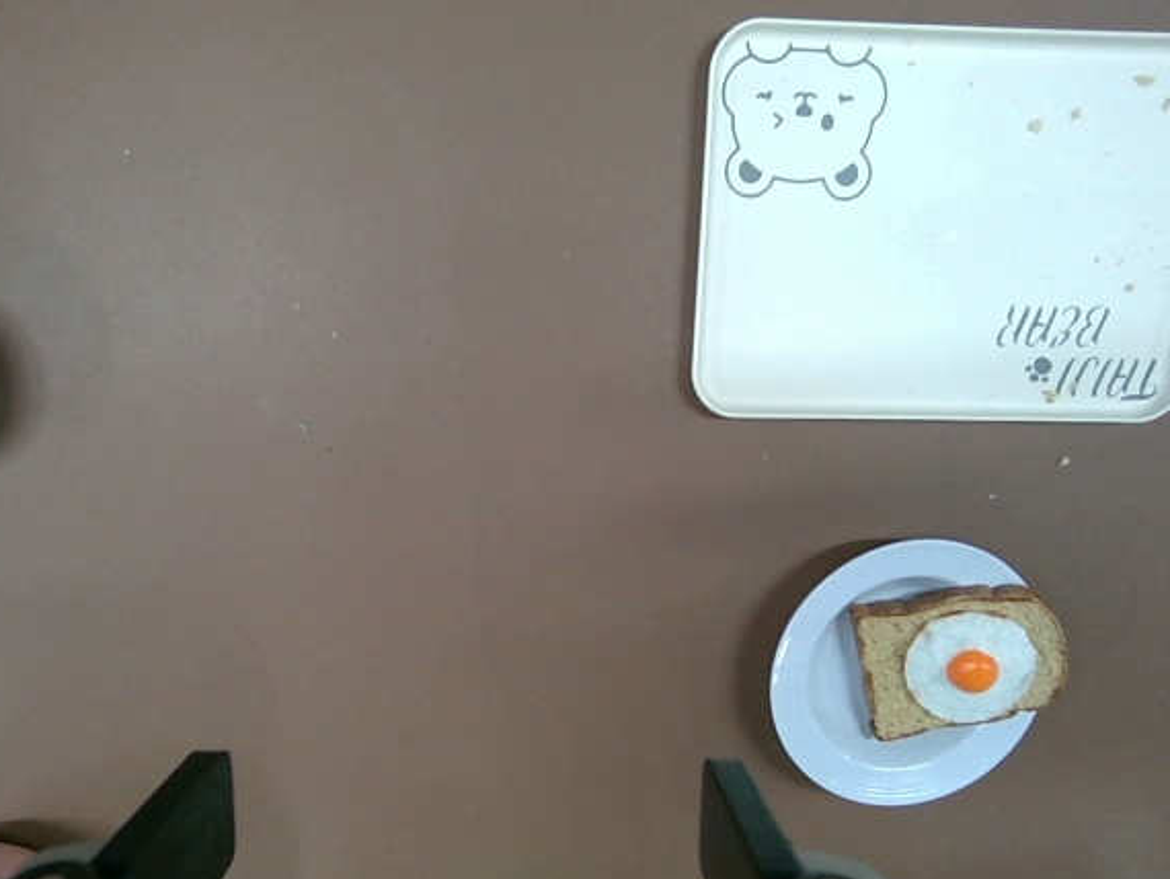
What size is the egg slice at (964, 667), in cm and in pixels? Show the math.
Actual size ~ 9.5 cm
Edges: (906, 667), (1035, 667)
Size in the image = 1035 - 906 = 129 px
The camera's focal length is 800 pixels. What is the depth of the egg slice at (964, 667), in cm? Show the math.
Depth = focal length * actual size / size in the image = 800 * 9.5 / 129 = 58.9 cm
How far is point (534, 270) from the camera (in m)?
0.564
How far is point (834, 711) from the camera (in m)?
0.629
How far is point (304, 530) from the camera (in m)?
0.595
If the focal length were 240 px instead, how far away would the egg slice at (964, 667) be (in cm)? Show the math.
Depth = focal length * actual size / size in the image = 240 * 9.5 / 129 = 17.7 cm
